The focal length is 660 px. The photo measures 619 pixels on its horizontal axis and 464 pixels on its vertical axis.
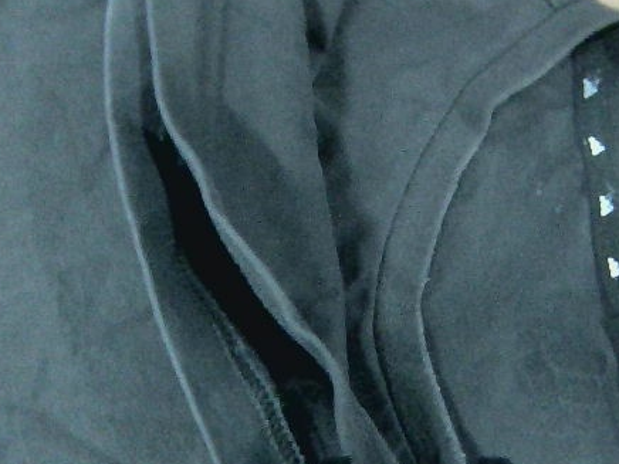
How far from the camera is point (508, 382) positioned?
0.21 m

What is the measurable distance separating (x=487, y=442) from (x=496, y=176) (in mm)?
88

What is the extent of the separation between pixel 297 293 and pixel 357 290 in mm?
30

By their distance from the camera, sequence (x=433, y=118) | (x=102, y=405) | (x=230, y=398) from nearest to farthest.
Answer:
(x=230, y=398), (x=102, y=405), (x=433, y=118)

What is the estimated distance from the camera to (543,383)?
206mm

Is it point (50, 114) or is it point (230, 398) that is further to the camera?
point (50, 114)

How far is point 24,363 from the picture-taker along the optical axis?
8.25 inches

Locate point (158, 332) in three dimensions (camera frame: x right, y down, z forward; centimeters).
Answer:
(-4.7, 3.2, 20.9)

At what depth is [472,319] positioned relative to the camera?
0.21 meters

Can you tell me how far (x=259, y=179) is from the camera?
0.654ft

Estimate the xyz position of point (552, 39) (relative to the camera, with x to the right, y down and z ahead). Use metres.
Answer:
(0.085, -0.068, 0.226)

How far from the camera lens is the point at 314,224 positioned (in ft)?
0.67

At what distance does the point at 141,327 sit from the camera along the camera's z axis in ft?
0.69

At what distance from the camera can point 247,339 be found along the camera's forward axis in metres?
0.19

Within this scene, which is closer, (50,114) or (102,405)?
(102,405)

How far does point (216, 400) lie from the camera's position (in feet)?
0.59

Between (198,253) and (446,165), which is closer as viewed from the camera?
(198,253)

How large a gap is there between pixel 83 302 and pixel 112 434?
4.2 centimetres

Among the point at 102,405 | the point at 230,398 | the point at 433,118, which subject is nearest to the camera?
the point at 230,398

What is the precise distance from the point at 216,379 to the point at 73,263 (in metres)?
0.07

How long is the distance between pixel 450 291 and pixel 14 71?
0.542ft

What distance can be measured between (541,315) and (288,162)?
0.319 ft

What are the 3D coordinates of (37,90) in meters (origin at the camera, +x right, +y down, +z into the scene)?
(-0.091, -0.048, 0.232)
